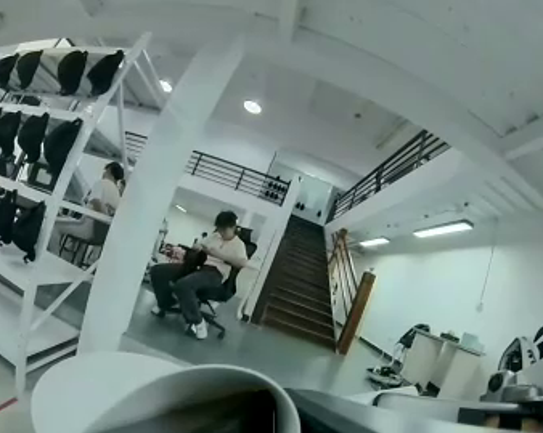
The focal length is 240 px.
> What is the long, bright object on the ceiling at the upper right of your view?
It is a ceiling light.
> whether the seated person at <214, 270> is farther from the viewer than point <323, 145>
No.
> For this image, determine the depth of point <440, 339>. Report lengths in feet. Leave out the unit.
7.9
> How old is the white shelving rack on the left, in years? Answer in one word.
Unknown
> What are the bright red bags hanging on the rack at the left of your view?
The items hanging on the rack at the left are black, not bright red, and I can't be sure they are bags.
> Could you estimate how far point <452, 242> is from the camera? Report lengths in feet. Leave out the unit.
11.5
